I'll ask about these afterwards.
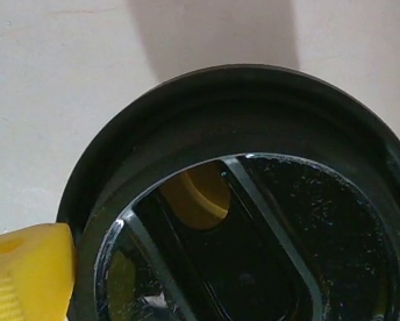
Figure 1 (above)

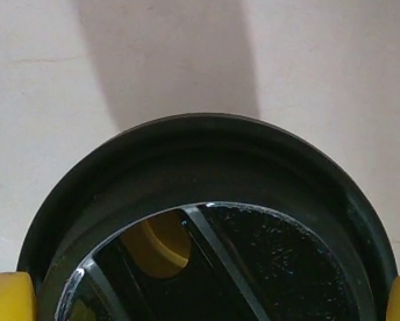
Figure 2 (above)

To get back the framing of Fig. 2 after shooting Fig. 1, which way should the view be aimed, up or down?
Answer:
up
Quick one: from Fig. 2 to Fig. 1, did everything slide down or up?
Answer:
up
